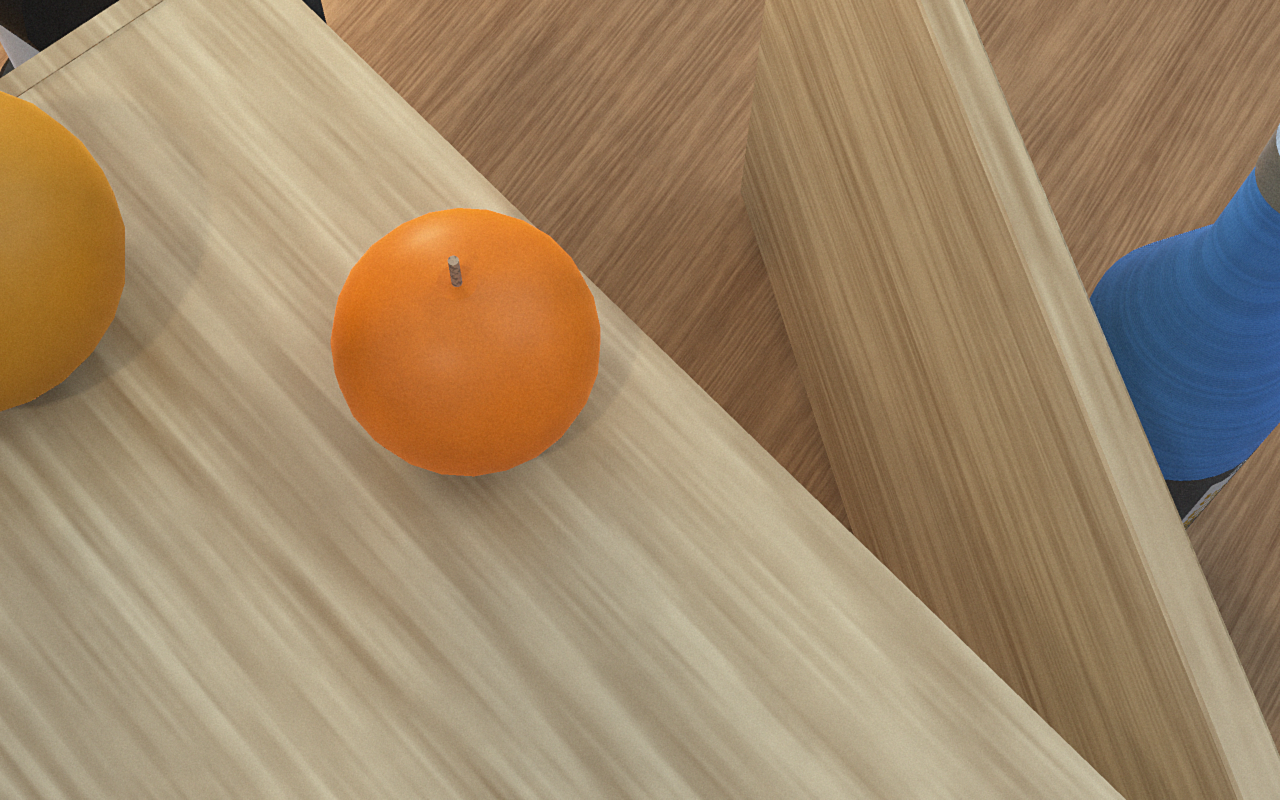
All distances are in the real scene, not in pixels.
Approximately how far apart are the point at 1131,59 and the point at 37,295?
0.615 metres

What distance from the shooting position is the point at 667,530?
42.8 centimetres

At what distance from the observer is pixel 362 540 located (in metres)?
0.426

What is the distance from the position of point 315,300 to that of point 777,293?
35.8cm

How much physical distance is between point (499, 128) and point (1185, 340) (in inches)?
15.44

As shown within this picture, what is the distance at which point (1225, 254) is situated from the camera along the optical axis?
1.673 ft

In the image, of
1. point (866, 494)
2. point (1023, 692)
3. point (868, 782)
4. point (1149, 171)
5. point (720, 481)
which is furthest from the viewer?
point (1149, 171)

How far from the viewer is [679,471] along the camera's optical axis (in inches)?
17.13

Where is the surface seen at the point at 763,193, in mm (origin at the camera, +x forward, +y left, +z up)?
(760, -55, 93)

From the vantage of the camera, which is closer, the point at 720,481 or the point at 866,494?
the point at 720,481

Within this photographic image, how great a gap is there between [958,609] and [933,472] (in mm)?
50

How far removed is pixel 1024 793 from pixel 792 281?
37.1 centimetres

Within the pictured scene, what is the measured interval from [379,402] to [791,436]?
38.7cm

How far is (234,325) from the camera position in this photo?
1.479 feet

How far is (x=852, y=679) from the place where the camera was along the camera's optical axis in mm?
413

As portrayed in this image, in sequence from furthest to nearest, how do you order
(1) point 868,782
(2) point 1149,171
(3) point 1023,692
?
1. (2) point 1149,171
2. (3) point 1023,692
3. (1) point 868,782

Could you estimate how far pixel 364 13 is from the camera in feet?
2.796

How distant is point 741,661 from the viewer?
0.414m

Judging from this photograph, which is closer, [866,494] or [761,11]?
[866,494]

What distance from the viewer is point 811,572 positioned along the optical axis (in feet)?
1.391

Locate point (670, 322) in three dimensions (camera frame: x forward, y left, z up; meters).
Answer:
(0.781, -0.014, 0.036)

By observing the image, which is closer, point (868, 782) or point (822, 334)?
point (868, 782)

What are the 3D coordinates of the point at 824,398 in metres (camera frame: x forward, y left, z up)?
(0.732, -0.080, 0.001)
